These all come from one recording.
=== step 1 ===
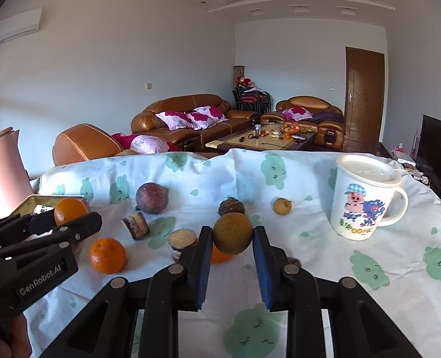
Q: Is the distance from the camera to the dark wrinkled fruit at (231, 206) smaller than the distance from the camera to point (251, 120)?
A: Yep
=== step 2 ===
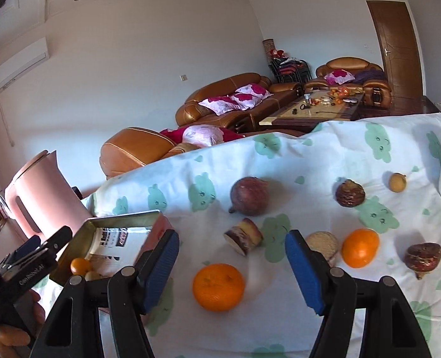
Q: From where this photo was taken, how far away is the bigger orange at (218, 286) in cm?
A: Approx. 14.3 cm
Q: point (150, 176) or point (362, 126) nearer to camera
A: Point (362, 126)
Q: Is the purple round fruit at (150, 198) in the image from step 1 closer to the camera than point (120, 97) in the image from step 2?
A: Yep
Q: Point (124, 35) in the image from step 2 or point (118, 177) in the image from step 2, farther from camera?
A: Point (124, 35) in the image from step 2
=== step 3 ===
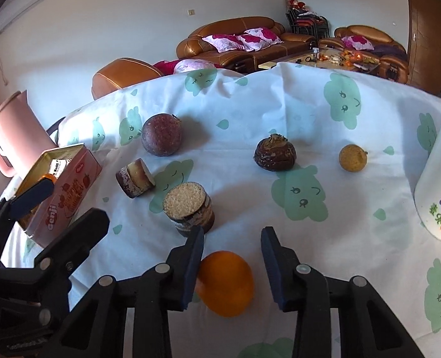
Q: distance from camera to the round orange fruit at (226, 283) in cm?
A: Approx. 9.3 cm
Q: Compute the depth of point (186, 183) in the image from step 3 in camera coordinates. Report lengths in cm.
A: Approx. 14.7 cm
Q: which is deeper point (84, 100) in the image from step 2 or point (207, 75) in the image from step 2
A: Point (207, 75) in the image from step 2
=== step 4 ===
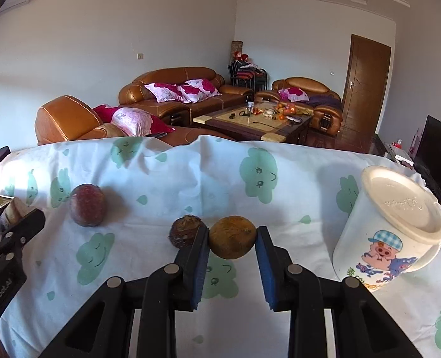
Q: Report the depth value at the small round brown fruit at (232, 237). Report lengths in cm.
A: Approx. 10.5 cm
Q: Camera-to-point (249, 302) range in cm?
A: Approx. 13.4 cm
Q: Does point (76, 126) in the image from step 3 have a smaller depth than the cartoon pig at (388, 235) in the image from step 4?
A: Nope
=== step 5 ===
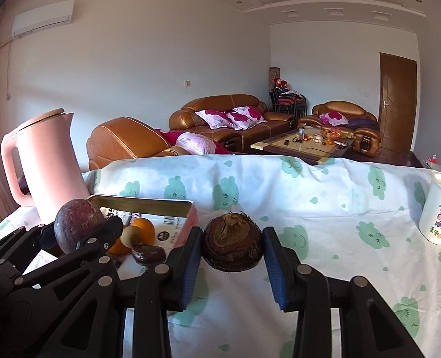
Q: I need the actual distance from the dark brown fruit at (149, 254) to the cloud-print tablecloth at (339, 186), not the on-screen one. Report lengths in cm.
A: Approx. 30.3 cm
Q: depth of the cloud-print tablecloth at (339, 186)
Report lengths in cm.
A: Approx. 28.2 cm
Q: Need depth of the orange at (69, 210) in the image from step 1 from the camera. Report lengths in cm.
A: Approx. 12.9 cm
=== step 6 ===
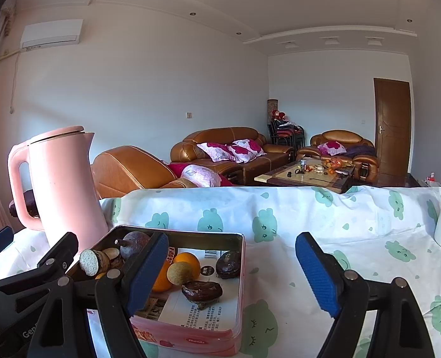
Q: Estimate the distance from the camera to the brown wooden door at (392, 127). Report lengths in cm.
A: Approx. 277.9 cm
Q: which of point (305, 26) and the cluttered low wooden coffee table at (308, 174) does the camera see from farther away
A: Point (305, 26)
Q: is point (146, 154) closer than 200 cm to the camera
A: Yep
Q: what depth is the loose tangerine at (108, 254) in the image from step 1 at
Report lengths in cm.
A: Approx. 17.9 cm
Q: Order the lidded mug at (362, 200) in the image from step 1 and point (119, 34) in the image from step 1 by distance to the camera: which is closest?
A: The lidded mug at (362, 200) in the image from step 1
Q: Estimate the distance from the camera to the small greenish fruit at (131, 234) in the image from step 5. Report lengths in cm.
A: Approx. 20.9 cm
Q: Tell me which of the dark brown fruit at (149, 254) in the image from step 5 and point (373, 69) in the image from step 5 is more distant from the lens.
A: Point (373, 69) in the image from step 5
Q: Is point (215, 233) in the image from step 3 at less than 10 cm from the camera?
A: Nope
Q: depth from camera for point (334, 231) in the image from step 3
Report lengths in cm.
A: Approx. 12.0 cm
